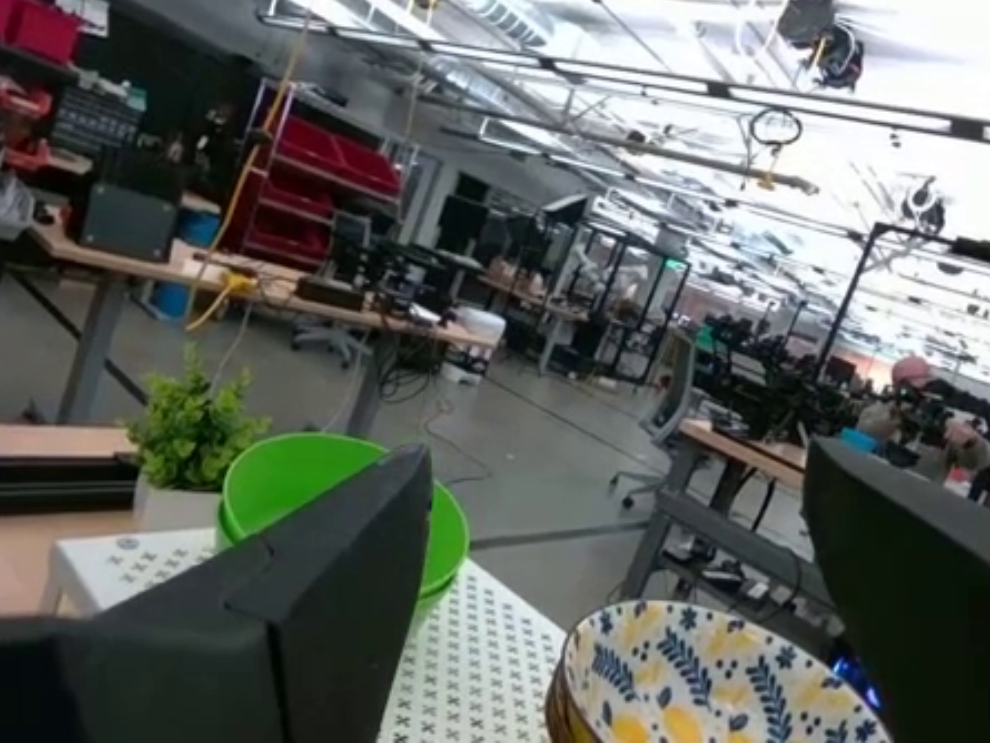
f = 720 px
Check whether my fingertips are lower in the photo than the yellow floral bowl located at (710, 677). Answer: no
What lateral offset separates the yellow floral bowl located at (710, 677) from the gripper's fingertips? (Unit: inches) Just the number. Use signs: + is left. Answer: -2.3
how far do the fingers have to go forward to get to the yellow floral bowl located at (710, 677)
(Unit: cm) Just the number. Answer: 13.9
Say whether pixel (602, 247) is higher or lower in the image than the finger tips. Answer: higher
